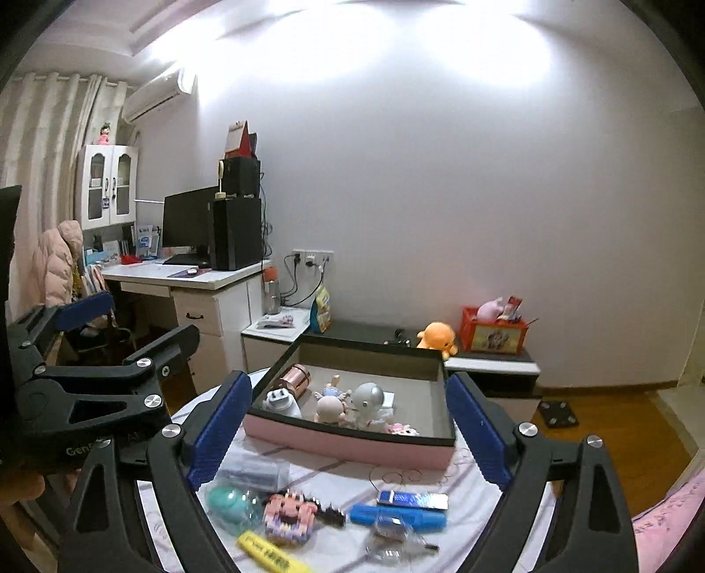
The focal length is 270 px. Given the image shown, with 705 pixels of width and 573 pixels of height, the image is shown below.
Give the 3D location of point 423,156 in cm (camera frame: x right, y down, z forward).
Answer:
(38.9, -74.0, 120.1)

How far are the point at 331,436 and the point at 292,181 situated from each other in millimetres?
1405

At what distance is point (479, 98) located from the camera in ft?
3.33

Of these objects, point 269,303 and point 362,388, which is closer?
point 362,388

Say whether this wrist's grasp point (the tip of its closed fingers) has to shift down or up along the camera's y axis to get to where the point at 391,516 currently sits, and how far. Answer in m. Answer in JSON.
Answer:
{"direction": "down", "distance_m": 0.186}

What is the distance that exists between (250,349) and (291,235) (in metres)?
0.67

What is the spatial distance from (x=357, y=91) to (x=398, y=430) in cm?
155.8

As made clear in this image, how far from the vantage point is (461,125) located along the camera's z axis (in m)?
1.10

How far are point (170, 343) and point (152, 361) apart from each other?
19 mm

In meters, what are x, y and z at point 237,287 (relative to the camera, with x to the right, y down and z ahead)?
(-0.526, -0.073, 1.230)

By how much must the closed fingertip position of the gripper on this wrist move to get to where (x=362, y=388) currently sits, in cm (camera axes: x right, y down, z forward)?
(2.0, 7.9, 22.1)

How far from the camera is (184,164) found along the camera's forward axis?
1521 mm

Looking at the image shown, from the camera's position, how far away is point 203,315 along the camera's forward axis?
1119 millimetres

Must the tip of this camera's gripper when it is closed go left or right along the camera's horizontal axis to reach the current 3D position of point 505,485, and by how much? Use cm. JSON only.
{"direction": "right", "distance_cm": 4.5}

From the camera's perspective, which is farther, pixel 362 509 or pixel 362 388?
pixel 362 388

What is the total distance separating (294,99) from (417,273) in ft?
4.08

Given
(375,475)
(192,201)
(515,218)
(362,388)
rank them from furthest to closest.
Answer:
(192,201) → (515,218) → (362,388) → (375,475)

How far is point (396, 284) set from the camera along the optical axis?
1433 mm

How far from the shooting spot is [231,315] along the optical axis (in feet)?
3.96

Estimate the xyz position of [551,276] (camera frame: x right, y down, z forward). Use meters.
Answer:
(1.144, -0.145, 1.206)

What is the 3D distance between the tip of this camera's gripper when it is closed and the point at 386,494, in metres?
0.21

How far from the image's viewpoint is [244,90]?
126.9 centimetres

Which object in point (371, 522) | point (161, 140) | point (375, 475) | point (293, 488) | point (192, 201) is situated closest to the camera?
point (371, 522)

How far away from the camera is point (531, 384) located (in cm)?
104.5

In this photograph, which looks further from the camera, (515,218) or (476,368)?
(515,218)

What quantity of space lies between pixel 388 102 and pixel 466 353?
1352 mm

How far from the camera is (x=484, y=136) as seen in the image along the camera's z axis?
3.559 ft
